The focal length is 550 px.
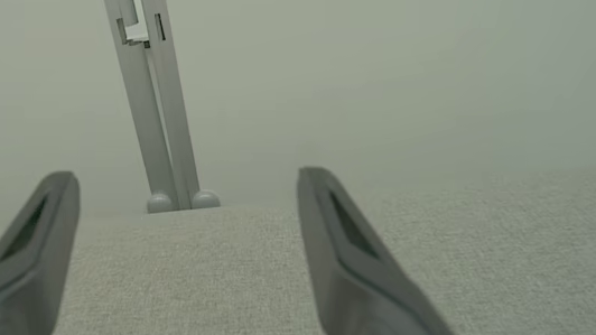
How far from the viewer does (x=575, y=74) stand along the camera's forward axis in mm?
768

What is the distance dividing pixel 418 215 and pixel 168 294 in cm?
20.2

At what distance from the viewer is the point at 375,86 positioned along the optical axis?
75.5 cm

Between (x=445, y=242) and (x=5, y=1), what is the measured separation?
0.611 m

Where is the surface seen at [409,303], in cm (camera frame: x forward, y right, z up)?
(8.4, 1.5, -1.9)

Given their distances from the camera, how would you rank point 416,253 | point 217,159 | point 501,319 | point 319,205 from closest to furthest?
point 319,205 < point 501,319 < point 416,253 < point 217,159

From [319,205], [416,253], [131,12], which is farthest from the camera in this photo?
[131,12]

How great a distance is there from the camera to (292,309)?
1.160 feet

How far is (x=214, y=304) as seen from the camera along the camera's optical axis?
363 mm

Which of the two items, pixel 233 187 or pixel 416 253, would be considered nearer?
pixel 416 253

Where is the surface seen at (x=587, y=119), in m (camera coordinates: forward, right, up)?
(0.794, 0.359, 0.062)

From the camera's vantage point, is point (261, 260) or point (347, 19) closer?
point (261, 260)

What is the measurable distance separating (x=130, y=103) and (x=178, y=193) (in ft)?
0.505

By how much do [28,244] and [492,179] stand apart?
471 millimetres

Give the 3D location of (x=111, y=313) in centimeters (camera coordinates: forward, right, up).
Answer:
(35.8, -12.3, -9.9)

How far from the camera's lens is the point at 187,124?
2.500ft

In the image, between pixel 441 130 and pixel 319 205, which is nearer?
pixel 319 205

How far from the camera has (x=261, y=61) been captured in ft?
2.398

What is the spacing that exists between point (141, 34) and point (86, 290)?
42.4cm

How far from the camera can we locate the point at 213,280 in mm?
385

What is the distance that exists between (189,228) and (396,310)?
40.2 cm

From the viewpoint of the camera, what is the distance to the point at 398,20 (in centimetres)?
72.2

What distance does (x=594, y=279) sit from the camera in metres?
0.374
